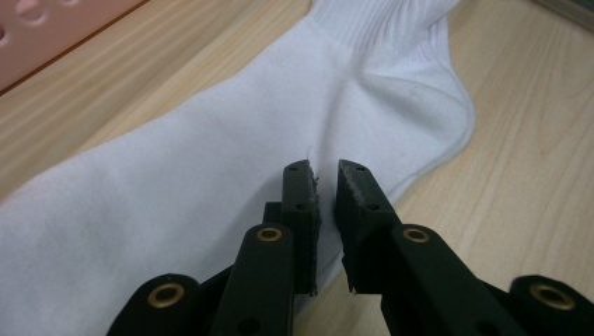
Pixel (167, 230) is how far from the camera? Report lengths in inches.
3.6 inches
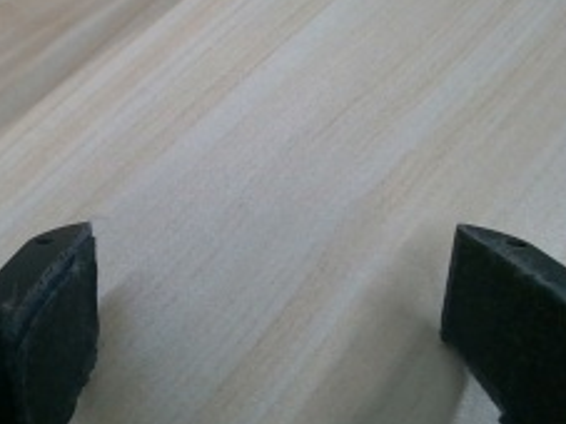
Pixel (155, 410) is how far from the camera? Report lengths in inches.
3.8 inches
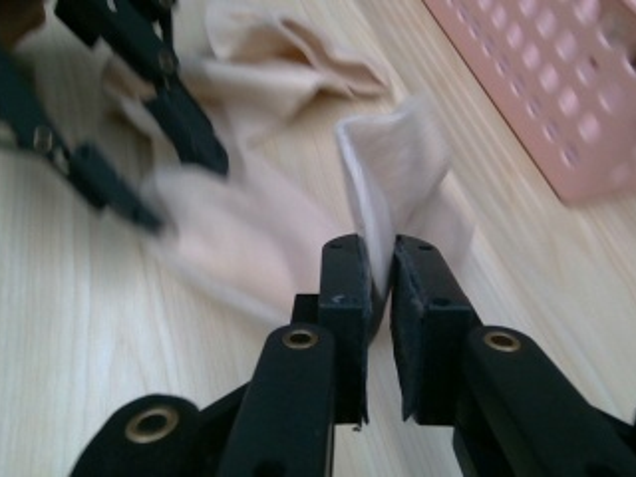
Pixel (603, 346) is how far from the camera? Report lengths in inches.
6.2 inches
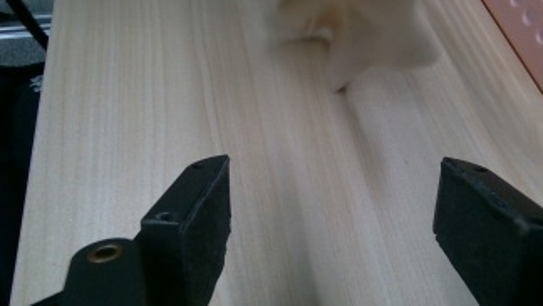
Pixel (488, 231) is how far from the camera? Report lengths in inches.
2.8 inches
